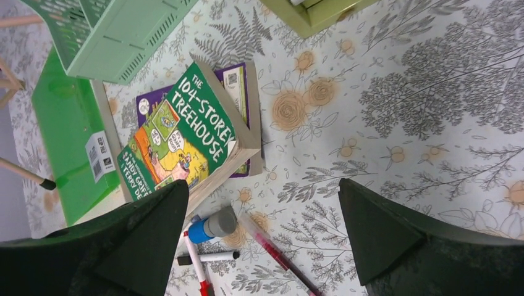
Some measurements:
Considering only the image's vertical axis, the way the floral cloth located at column 392, row 102 lies from the red pen located at column 259, row 234 is up.
The sideways direction that takes the gripper toward the floral cloth located at column 392, row 102 is right.
Moving the floral cloth located at column 392, row 102 over to the red pen located at column 259, row 234 requires a horizontal shift in the frame to the left.
